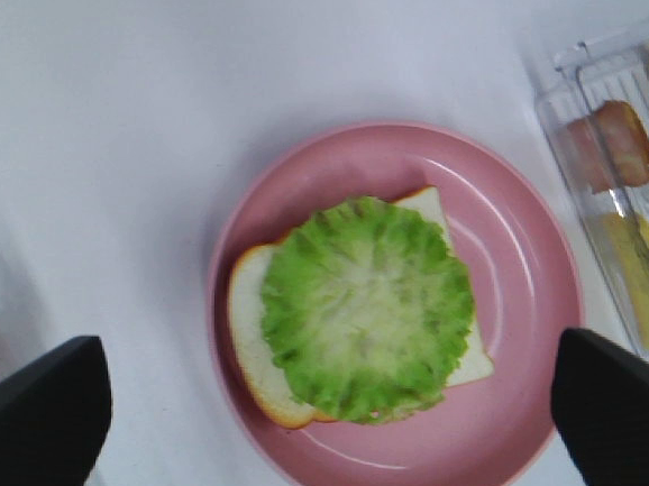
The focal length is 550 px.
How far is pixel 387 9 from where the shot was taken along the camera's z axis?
1.104 feet

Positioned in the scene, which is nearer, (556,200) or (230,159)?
(230,159)

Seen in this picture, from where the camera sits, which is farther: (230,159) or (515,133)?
(515,133)

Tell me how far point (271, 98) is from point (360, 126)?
0.198 feet

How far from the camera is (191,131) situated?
1.028ft

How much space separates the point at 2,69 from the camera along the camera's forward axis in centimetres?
29.9

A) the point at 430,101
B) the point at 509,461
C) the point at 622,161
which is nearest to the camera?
the point at 622,161

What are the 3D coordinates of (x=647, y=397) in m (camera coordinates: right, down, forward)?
(0.052, 0.025, 0.091)

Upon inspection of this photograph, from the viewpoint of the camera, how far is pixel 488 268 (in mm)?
330

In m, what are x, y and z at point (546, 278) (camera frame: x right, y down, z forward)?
(0.130, 0.021, 0.325)

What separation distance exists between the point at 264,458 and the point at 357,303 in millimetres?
90

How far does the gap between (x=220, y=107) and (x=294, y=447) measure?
0.191m

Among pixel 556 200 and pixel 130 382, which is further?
pixel 556 200

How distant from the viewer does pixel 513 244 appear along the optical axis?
12.96 inches

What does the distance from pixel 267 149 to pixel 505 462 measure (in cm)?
21.9

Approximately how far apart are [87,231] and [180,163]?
2.42 inches

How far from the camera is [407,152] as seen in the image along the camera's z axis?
316 mm

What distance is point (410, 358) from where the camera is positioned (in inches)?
11.67

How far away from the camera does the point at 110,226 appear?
11.96 inches

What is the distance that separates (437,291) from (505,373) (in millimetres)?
75

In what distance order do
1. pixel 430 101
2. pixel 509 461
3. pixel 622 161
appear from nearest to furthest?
pixel 622 161 < pixel 509 461 < pixel 430 101

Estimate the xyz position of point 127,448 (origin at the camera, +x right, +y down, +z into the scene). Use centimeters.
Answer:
(-10.4, 10.8, 30.0)

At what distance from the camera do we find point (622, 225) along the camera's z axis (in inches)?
12.25
